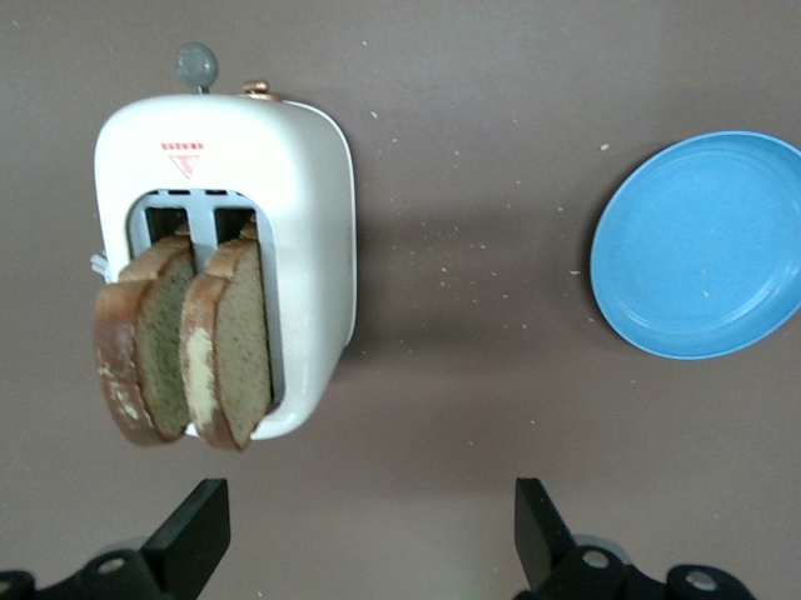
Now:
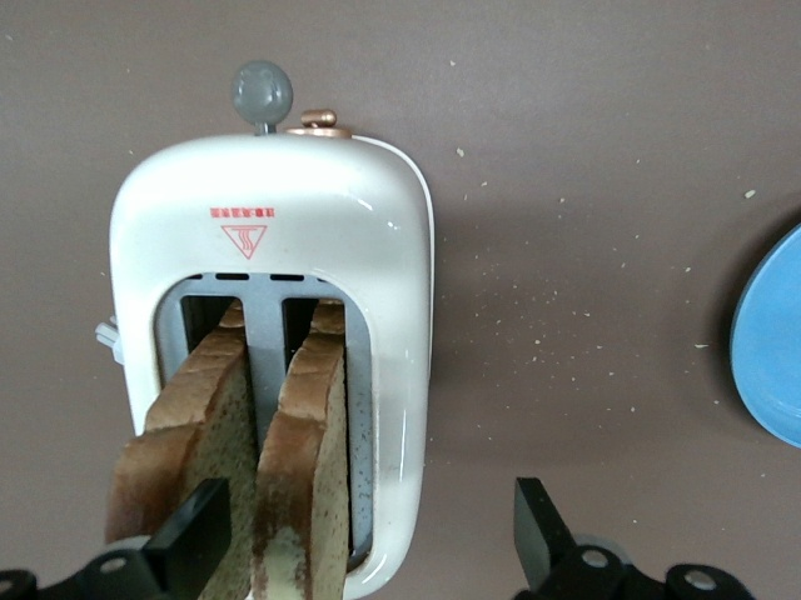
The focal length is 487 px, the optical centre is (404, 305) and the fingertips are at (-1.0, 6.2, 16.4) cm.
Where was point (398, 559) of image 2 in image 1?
[308, 408]
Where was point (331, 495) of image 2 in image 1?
[242, 332]
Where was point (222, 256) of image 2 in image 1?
[170, 177]
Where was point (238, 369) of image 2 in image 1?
[185, 258]
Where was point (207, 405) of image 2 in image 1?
[158, 270]
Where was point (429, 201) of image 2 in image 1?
[348, 152]
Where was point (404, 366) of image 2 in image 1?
[299, 255]
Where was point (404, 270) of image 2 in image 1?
[297, 187]
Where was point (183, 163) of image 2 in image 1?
[142, 112]
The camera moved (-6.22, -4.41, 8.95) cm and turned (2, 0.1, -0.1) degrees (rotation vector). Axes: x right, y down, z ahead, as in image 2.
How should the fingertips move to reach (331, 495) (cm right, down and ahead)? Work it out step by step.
Same point in image 1: (242, 332)
Lens distortion: small
With the camera's turn undone = (242, 332) rotated by (-2, -0.1, 0.1) degrees = (241, 349)
Disparity in y = 349 - 495 = -146 px
Pixels from centre = 349 - 305 = 44 px
Depth = (focal length * move down - pixels from centre * move ahead) / disparity = (487 * (-4.41) - 44 * 8.95) / (-146) = (-2147.67 - 393.8) / (-146) = -2541.47 / (-146) = 17.4 cm
Right of the camera = (x - centre x) * depth / focal length = (331 - 404) * 17.4 / 487 = -2.6 cm
Down from the camera = (y - centre y) * depth / focal length = (495 - 305) * 17.4 / 487 = 6.8 cm
From the fingertips = (right, down, depth) - fingertips = (-2.6, 6.8, 17.4) - (-1.0, 6.2, 16.4) = (-1.6, 0.6, 1.0) cm
Would the fingertips close on that exact spot? maybe
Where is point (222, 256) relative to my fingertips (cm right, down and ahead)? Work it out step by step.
Same point in image 1: (170, 177)
Lens distortion: small
With the camera's turn undone = (170, 177) rotated by (-2, -0.1, 0.1) degrees = (171, 195)
Disparity in y = 195 - 256 = -61 px
Pixels from centre = 195 - 305 = -110 px
Depth = (focal length * move down - pixels from centre * move ahead) / disparity = (487 * (-4.41) - (-110) * 8.95) / (-61) = (-2147.67 - (-984.5)) / (-61) = -1163.17 / (-61) = 19.1 cm
Right of the camera = (x - centre x) * depth / focal length = (222 - 404) * 19.1 / 487 = -7.1 cm
Down from the camera = (y - centre y) * depth / focal length = (256 - 305) * 19.1 / 487 = -1.9 cm
From the fingertips = (right, down, depth) - fingertips = (-7.1, -1.9, 19.1) - (-1.0, 6.2, 16.4) = (-6.1, -8.1, 2.7) cm
Would the fingertips close on that exact spot? no
